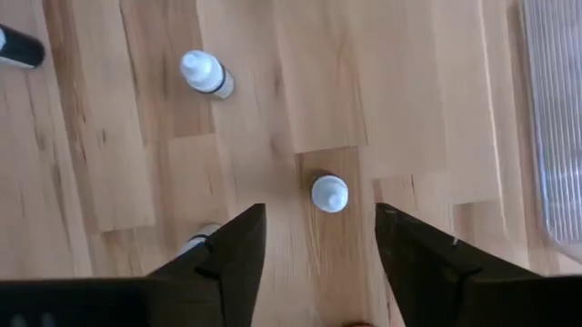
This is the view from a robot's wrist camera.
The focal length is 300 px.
So is the small bottle at <209, 77> left of the fingers, or right of them? Answer in a sentence.
Measured against the claw, the small bottle at <209, 77> lies left.
you're the gripper. is the white cap at <330, 194> less than 2 cm from your fingertips?
no
Report the distance the small bottle at <209, 77> lies ahead of the fingertips along the gripper's heading. Answer in a sentence.
Along the tool axis, the small bottle at <209, 77> sits beyond the tool tip by 4.5 cm.
